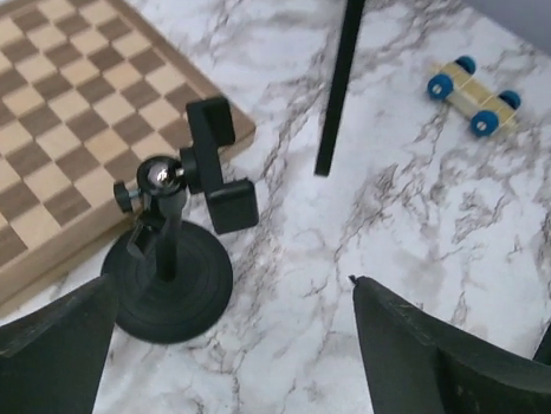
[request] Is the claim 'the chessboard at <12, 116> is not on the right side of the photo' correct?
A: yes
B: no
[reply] A
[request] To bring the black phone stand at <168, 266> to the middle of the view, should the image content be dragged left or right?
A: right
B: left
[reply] A
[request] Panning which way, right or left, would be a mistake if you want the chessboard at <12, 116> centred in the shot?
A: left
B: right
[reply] B
